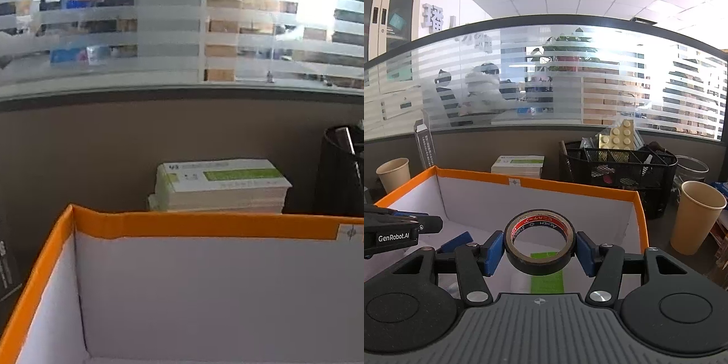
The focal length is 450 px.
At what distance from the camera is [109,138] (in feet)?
1.141

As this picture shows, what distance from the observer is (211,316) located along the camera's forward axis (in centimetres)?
23.7

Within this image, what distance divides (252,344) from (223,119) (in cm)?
18.4

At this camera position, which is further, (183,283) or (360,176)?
(360,176)

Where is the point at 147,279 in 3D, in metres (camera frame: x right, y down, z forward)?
(-0.018, 0.050, 0.228)

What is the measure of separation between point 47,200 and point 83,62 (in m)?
0.113

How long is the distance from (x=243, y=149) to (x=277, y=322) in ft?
0.559

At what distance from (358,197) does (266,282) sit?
5.41 inches

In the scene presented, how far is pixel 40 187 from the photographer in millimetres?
350

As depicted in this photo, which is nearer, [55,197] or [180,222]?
[180,222]

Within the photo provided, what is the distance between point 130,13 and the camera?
321 mm

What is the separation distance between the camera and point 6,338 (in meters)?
0.134

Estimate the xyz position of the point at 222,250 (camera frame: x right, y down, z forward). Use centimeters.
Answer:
(1.9, 3.3, 21.9)

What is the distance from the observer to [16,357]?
0.463ft

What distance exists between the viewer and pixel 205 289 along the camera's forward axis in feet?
0.753

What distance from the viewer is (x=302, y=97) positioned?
0.366 meters

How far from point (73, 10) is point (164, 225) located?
191mm

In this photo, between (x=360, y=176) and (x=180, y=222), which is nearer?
(x=180, y=222)

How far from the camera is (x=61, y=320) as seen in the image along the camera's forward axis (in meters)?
0.204

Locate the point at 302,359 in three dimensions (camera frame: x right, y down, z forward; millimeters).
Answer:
(72, 105, 250)

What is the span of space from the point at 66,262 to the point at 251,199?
16.4 centimetres

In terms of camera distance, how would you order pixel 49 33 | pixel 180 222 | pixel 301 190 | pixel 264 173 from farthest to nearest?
pixel 301 190, pixel 264 173, pixel 49 33, pixel 180 222

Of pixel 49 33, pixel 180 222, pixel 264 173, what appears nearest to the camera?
pixel 180 222
